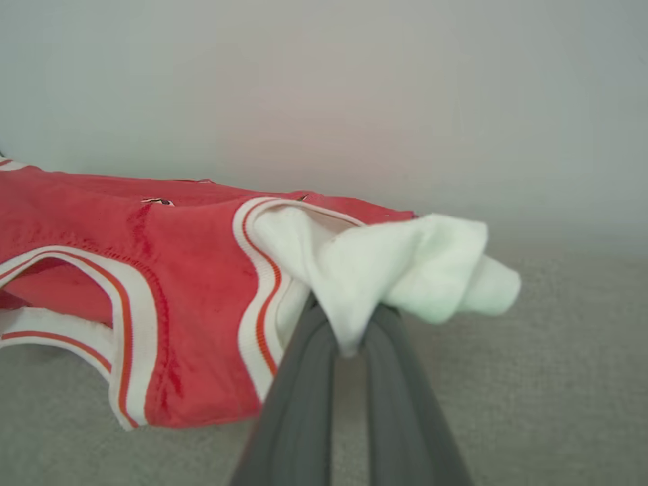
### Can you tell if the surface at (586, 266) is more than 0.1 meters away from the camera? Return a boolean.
true

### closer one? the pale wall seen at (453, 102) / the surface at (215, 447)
the surface at (215, 447)

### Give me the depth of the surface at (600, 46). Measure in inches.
11.5 inches

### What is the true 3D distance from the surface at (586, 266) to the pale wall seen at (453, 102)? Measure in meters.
0.224 meters

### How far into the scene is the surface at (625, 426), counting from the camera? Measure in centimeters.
17.4 centimeters

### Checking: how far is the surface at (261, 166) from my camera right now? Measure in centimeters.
51.5 centimeters

